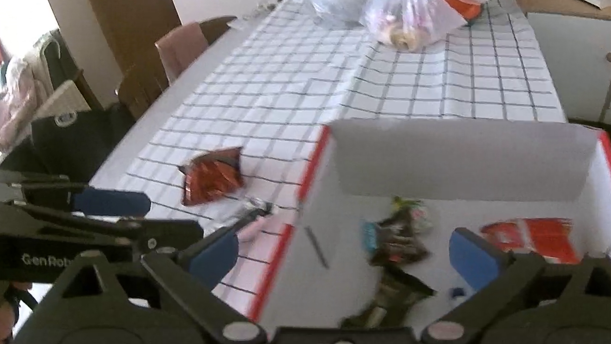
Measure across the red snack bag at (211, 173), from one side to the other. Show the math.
Real size ≈ 6.2 cm
Edges: (207, 152), (216, 200)
Size in the image = √((216 − 207)² + (200 − 152)²) = 49 px
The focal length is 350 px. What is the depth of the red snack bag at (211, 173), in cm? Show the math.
Depth = focal length × real size / size in the image = 350 × 6.2 / 49 = 44.3 cm
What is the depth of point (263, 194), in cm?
43.2
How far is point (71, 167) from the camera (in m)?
0.70
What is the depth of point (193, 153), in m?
0.52
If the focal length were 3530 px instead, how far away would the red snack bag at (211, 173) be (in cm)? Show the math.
Depth = focal length × real size / size in the image = 3530 × 6.2 / 49 = 446.7 cm
